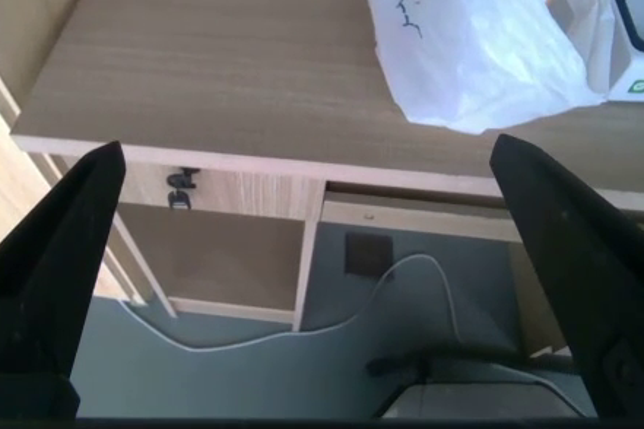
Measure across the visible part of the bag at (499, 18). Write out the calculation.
Physical size ~ 21.9 cm
Opposite edges: (373, 18), (614, 18)
Size in pixels = 614 - 373 = 241 px
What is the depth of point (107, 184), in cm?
12.0
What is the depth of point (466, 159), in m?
0.460
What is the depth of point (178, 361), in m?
1.053
